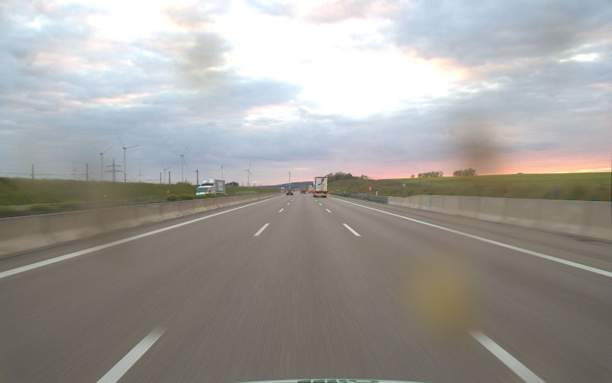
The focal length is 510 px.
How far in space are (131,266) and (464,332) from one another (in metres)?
6.68

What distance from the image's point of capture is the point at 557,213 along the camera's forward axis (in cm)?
1922

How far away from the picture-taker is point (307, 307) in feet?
21.6

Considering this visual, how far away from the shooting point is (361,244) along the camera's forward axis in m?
14.2

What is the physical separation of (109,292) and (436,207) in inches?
1224

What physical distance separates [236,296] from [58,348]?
8.99ft

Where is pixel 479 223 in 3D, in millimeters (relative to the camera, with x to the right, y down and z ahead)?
(7453, 1488, 22718)

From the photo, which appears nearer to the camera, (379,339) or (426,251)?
(379,339)

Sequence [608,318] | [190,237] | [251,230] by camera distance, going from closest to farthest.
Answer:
[608,318]
[190,237]
[251,230]

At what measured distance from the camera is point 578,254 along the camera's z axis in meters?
12.3

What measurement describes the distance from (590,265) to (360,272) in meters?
4.91

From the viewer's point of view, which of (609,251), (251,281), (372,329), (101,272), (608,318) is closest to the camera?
(372,329)

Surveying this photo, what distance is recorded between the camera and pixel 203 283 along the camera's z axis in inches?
320

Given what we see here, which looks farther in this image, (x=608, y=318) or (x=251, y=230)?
(x=251, y=230)

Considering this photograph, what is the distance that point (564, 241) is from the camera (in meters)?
15.3

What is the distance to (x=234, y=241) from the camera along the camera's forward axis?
14666 millimetres

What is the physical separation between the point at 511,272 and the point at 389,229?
10084 millimetres

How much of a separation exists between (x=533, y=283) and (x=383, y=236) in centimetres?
831

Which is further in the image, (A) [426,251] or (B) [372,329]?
(A) [426,251]

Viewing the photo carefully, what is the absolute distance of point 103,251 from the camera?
12.1 m

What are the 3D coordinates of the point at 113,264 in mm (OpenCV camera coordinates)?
(-3823, 1408, 9966)

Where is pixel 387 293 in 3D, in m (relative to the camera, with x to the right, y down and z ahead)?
(1.12, 1.45, 7.50)

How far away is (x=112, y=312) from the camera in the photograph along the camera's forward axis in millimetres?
6166
